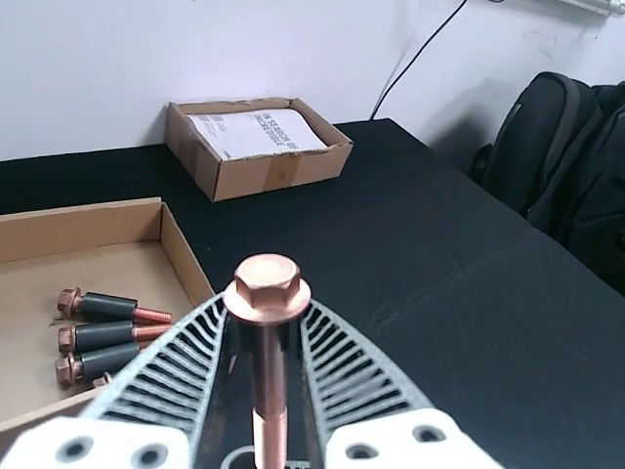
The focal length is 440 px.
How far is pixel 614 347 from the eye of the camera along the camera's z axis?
526 millimetres

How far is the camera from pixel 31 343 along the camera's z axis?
0.290 meters

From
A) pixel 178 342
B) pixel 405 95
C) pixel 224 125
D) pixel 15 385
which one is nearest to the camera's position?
pixel 178 342

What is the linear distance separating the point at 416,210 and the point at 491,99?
527mm

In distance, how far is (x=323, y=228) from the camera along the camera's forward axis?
1.666 feet

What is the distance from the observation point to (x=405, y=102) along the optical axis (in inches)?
31.85

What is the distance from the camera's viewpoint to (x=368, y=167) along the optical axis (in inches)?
26.43

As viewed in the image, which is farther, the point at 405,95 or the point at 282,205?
the point at 405,95

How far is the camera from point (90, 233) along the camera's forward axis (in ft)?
1.169

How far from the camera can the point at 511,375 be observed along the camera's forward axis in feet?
1.401

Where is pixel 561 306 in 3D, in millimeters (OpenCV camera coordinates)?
(321, 99, 555)

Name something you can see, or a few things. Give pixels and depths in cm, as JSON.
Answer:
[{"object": "copper bolt", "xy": [269, 285], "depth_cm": 10.6}]

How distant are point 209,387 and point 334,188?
50.9 centimetres

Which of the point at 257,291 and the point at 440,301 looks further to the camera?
the point at 440,301

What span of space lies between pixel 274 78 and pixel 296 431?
1.421ft

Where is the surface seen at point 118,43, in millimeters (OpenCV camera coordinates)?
(-178, -176, 428)

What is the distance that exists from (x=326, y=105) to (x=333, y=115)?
3.0cm

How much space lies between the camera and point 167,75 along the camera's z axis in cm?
48.3
